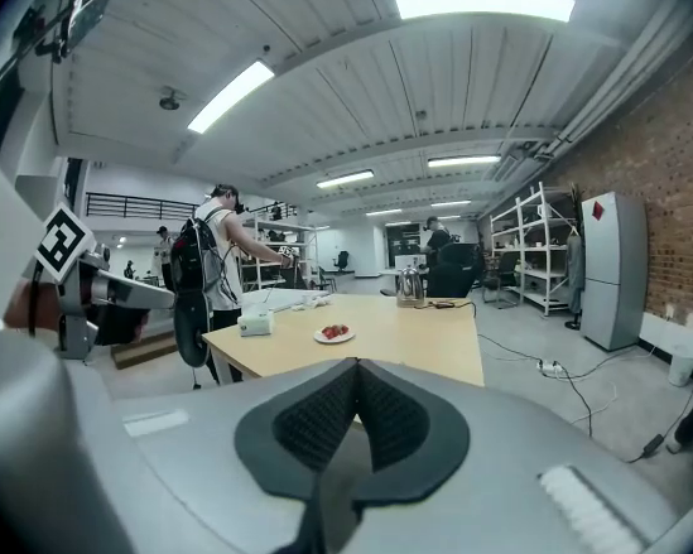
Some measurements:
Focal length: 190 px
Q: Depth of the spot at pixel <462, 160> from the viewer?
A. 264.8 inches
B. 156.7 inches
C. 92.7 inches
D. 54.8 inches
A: C
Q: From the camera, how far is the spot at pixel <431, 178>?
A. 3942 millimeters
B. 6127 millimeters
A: A
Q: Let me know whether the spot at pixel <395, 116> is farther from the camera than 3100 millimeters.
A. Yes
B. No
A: B
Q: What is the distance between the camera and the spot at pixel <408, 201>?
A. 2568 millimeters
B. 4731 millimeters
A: B
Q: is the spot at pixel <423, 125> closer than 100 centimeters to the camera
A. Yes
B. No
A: B
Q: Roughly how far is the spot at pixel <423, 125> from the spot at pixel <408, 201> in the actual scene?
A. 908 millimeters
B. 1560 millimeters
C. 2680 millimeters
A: C
